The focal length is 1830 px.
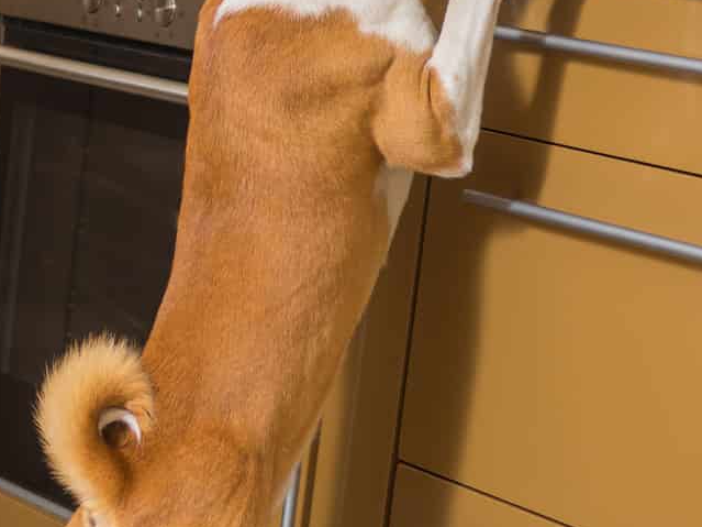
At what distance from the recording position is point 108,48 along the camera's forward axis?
6.82 feet

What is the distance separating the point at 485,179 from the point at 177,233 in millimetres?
318

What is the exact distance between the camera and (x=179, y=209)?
187 centimetres

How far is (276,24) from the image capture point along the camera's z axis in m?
1.61

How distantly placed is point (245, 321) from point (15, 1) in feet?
2.47

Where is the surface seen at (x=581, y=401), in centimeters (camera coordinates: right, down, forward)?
(20, 12, 160)

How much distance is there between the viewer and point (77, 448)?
1.52m

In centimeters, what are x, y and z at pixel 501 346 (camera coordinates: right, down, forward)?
(14, 8, 168)

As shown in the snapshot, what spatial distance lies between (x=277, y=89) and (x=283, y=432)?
0.30 metres

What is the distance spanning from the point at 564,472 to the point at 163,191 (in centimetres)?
62

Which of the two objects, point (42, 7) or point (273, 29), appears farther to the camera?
point (42, 7)

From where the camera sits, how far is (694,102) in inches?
59.0

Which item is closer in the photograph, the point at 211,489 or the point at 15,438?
the point at 211,489

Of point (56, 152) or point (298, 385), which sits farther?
point (56, 152)

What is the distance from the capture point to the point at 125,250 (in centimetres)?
207

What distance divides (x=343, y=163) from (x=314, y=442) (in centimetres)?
35

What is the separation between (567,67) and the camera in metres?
1.61

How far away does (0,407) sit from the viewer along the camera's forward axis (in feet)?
7.43

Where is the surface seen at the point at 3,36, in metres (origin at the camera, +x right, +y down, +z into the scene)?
(-0.42, -0.27, 2.25)

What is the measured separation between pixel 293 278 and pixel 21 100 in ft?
2.42

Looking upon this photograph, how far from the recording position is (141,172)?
6.72 ft
